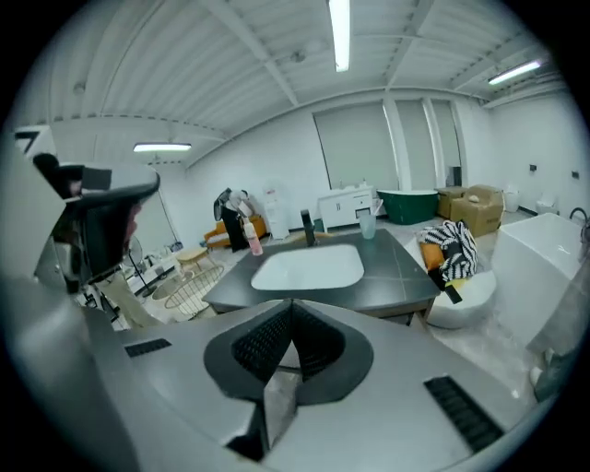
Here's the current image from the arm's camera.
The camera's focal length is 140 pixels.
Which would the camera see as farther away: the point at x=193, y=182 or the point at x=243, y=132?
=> the point at x=193, y=182
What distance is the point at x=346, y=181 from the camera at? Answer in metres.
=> about 2.77 m
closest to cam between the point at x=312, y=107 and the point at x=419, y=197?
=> the point at x=419, y=197
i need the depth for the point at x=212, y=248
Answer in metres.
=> about 3.72 m
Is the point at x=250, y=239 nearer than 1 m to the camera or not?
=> yes
